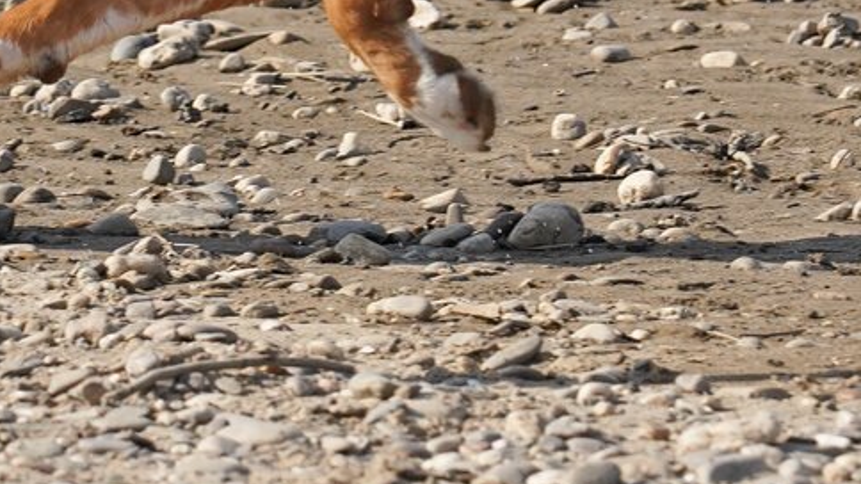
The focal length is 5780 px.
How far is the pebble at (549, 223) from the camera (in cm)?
960.9
